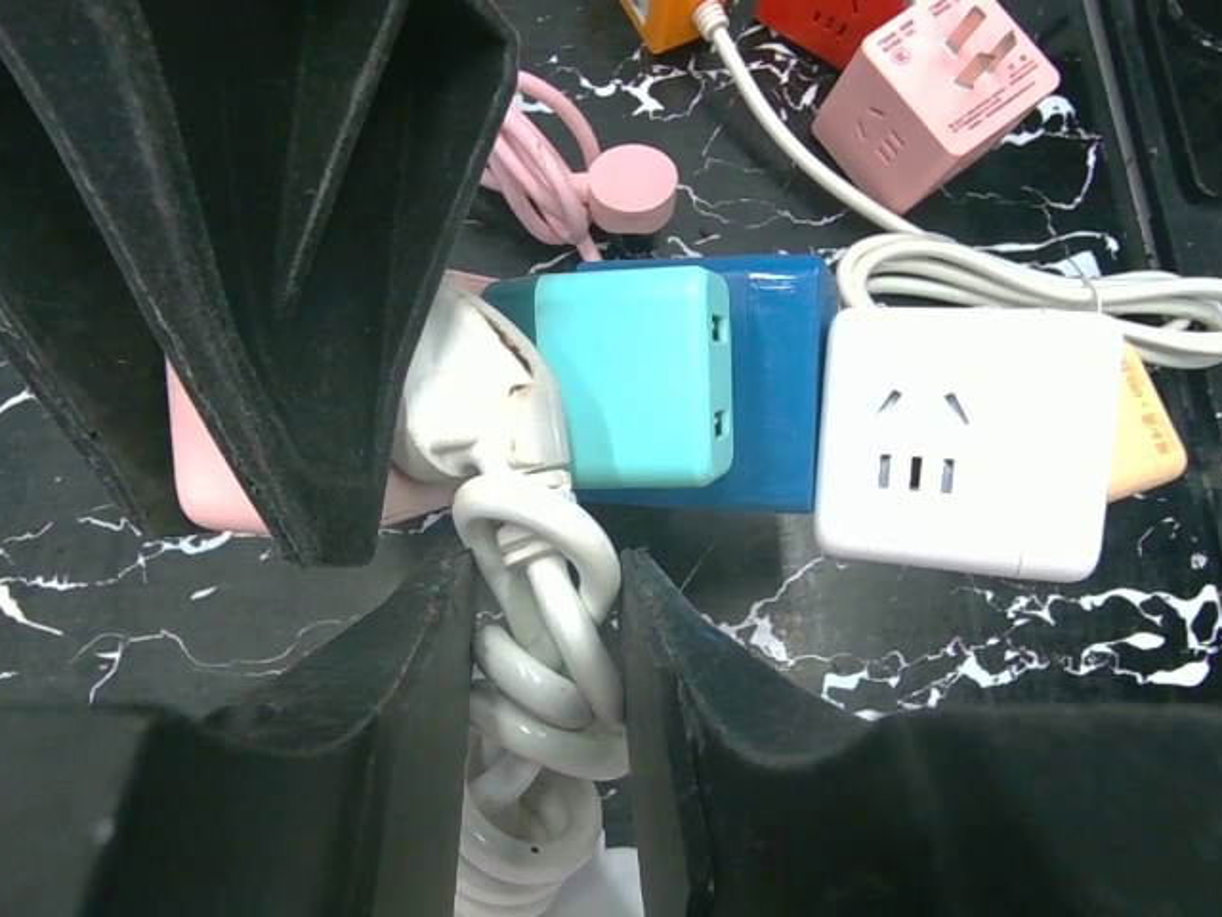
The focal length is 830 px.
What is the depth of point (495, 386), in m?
0.122
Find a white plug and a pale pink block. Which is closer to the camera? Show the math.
White plug: at (967, 430), depth: about 17.2 cm
Pale pink block: at (214, 501), depth: about 12.3 cm
Depths: 12.3 < 17.2
Closer to the camera: pale pink block
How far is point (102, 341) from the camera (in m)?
0.117
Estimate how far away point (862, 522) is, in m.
0.181
